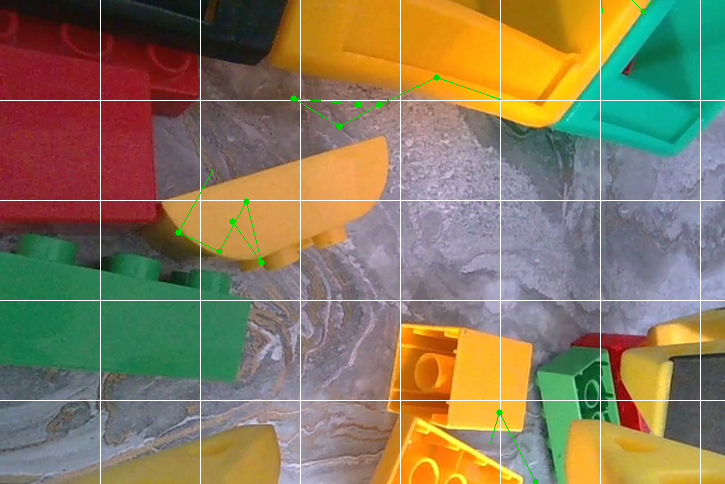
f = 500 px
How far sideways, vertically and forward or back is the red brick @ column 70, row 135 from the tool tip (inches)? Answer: left: 3 inches; up: 2 inches; forward: 1 inch
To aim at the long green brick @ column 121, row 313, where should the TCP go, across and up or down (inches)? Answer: left: 2 inches; up: 1 inch
